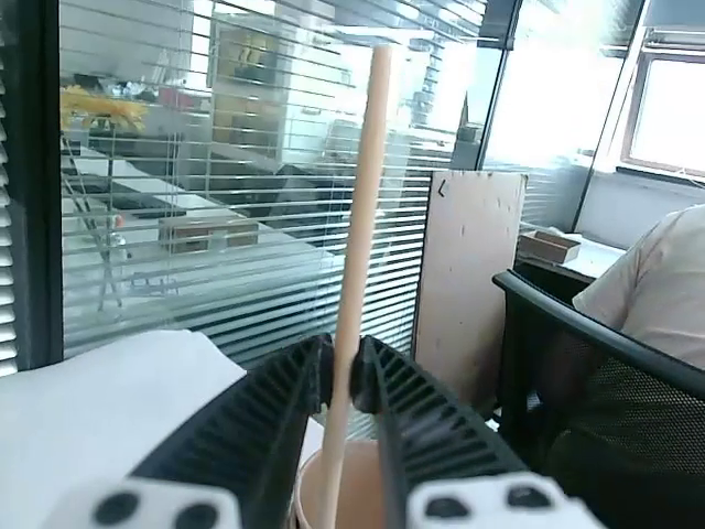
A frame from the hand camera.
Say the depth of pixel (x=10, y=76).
~50.2 cm
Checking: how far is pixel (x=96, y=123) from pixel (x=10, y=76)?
~13.6 cm
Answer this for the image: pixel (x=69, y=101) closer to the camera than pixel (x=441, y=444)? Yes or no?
No
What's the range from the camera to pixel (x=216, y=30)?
~70.4 cm
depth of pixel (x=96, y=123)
~63.6 cm
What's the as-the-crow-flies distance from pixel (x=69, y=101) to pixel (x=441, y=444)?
~67.4 cm
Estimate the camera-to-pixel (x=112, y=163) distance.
~66.8 cm
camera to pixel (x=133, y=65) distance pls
~64.3 cm
